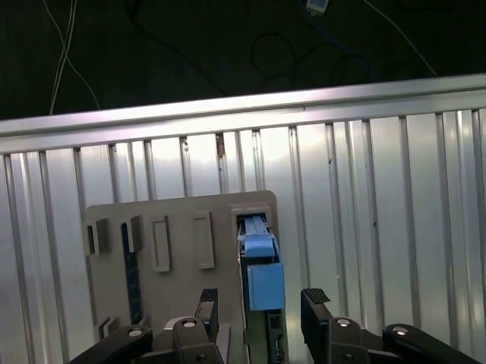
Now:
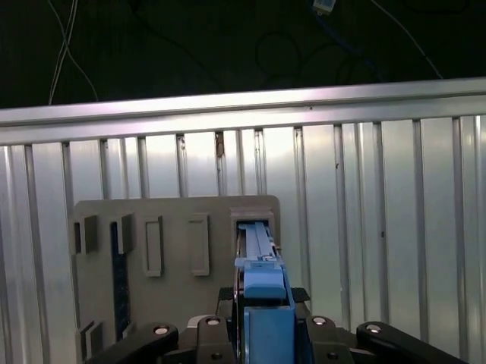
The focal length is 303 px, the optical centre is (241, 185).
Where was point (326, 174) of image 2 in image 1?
[320, 170]
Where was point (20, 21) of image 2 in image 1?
[21, 31]
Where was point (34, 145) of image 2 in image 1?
[48, 151]
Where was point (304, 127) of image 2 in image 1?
[298, 127]
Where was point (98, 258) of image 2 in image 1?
[110, 258]
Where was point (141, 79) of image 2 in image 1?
[140, 84]
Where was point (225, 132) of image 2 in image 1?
[225, 133]
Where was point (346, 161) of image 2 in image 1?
[338, 157]
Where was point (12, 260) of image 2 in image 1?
[30, 259]
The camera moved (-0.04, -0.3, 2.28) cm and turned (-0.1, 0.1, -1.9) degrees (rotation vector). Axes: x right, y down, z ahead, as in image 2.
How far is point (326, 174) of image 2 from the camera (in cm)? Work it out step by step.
Same point in image 1: (320, 170)
Lens distortion: small
Corrected for the turn = (320, 170) rotated by (0.1, -0.1, 1.9) degrees = (320, 172)
Shift in x = 320 - 326 = -6 px, too small to triangulate
Depth ≈ 30.5 cm
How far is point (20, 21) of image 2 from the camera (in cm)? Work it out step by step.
Same point in image 1: (21, 31)
Lens distortion: small
Corrected for the turn = (21, 31) rotated by (0.1, -0.1, 1.9) degrees = (25, 23)
Shift in x = 25 - 20 = 5 px, too small to triangulate
Depth ≈ 114.0 cm
